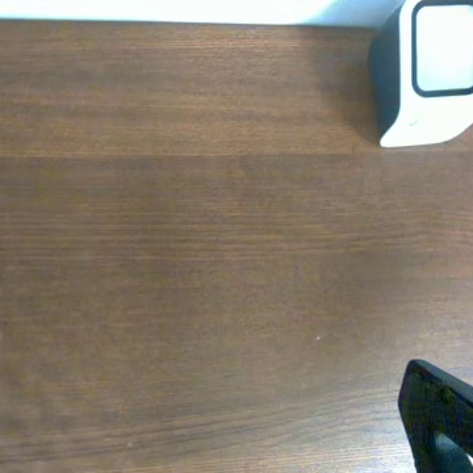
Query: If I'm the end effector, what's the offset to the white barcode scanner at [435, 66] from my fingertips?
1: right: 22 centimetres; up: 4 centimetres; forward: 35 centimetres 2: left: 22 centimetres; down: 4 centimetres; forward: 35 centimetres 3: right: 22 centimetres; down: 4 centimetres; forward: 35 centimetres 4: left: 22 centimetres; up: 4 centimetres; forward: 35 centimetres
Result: 1
